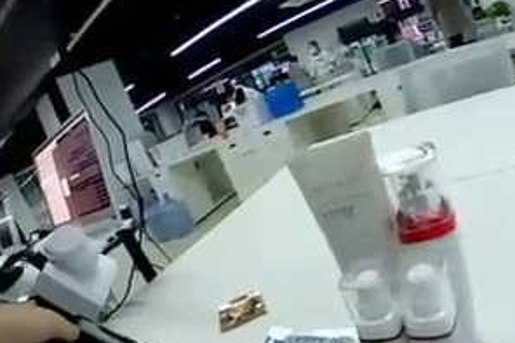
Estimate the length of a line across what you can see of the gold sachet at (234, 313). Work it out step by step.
Real size ≈ 6.5 cm
Edge pixels: (219, 321), (263, 299)
Size in the image = √((263 - 219)² + (321 - 299)²) = 49 px
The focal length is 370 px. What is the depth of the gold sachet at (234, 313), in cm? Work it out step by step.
Distance = focal length × real size / size in the image = 370 × 6.5 / 49 = 49.1 cm
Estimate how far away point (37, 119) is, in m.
4.165
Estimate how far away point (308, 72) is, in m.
4.945
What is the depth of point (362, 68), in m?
4.544
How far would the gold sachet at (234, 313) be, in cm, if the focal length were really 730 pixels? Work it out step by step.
Distance = focal length × real size / size in the image = 730 × 6.5 / 49 = 96.8 cm
